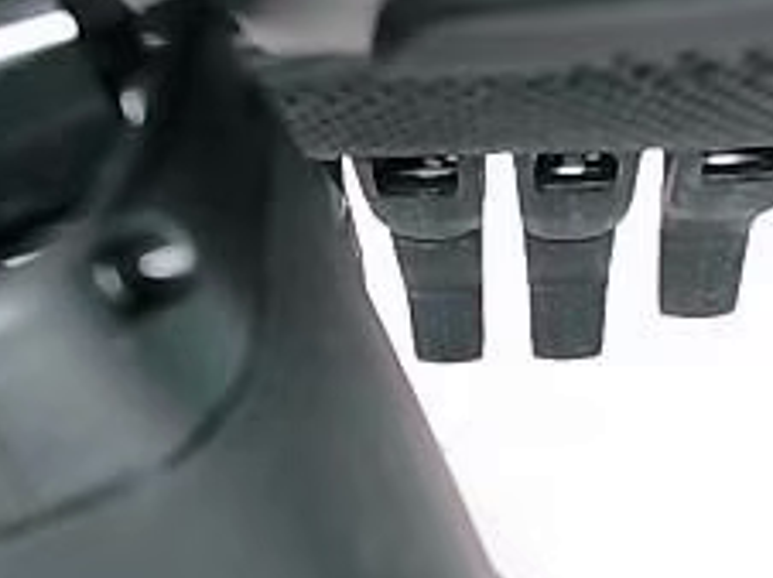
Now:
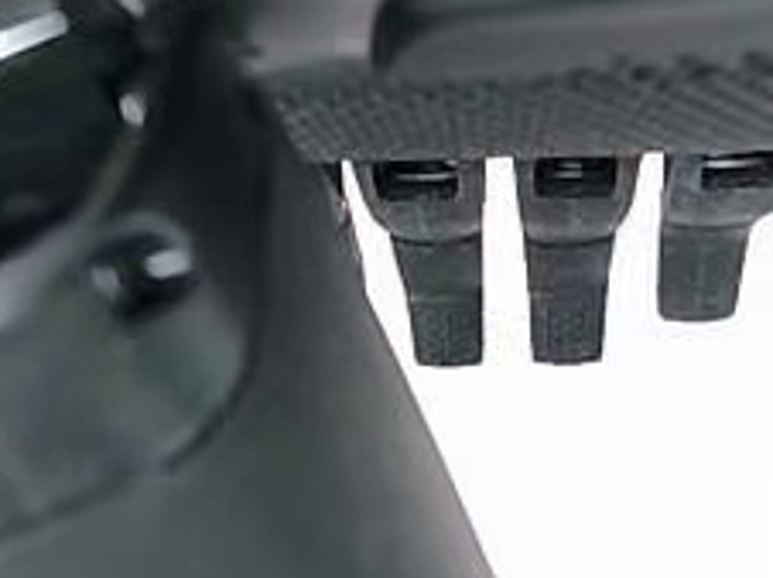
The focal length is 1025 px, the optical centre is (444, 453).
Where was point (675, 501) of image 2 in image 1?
hidden
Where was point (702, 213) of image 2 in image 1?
on the gripper
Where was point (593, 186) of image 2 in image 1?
on the gripper
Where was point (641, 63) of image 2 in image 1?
on the gripper
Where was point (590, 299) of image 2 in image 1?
on the gripper
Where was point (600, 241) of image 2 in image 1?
on the gripper
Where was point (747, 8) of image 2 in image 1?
on the gripper
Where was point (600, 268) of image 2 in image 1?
on the gripper
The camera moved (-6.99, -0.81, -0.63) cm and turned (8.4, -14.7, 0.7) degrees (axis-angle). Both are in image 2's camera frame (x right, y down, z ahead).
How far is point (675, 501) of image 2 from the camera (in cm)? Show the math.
In image 1: hidden, so can't triangulate
Depth ≈ 67.0 cm
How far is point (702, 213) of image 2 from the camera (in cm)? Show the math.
In image 1: it moves with the camera, so can't triangulate
Depth ≈ 13.6 cm
